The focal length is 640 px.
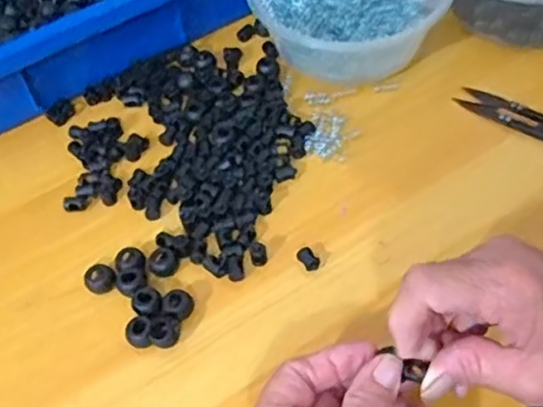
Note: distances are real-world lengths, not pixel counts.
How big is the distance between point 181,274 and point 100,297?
48 mm

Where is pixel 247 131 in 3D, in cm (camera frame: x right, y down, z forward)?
(-1.6, -4.8, 45.0)

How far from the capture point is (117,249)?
0.398 m

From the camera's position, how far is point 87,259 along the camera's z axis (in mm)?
392

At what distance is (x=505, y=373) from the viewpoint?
0.259 m

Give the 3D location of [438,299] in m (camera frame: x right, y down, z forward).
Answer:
(0.067, 0.039, 0.252)

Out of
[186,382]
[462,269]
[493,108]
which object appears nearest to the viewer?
[462,269]

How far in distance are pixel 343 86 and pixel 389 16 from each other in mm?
60

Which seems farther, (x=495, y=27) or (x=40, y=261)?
(x=495, y=27)

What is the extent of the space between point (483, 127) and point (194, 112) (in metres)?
0.202

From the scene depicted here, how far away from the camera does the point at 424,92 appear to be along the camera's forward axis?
1.551 ft

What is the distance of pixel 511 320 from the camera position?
0.801ft

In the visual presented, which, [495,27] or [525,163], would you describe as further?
[495,27]

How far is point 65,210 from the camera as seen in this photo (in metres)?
0.422

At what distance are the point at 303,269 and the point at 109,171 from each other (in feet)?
0.518

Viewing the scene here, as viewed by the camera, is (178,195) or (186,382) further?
(178,195)

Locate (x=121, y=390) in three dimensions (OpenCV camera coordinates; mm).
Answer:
(-80, 100, 336)

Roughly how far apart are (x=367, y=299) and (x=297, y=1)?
0.789 ft

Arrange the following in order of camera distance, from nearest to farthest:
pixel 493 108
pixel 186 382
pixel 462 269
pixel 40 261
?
1. pixel 462 269
2. pixel 186 382
3. pixel 40 261
4. pixel 493 108

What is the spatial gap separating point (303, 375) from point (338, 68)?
259 mm

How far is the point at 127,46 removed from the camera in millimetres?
516

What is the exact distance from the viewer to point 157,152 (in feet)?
1.472

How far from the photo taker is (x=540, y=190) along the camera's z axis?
402mm
